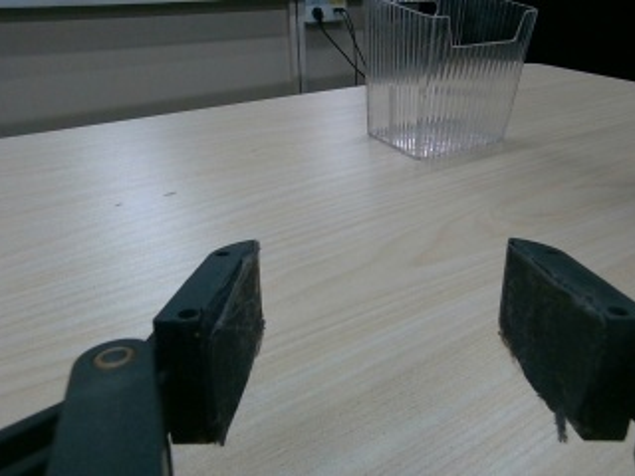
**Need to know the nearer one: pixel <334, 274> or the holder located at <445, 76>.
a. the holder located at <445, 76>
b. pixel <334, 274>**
b. pixel <334, 274>

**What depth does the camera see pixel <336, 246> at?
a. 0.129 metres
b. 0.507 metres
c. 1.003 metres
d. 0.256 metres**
d. 0.256 metres

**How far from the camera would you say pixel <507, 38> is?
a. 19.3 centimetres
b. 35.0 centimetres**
b. 35.0 centimetres

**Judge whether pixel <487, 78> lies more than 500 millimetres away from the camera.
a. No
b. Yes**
a. No

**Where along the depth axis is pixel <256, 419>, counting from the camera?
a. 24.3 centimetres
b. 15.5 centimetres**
b. 15.5 centimetres

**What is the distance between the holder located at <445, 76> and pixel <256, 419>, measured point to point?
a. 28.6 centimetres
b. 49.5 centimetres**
a. 28.6 centimetres

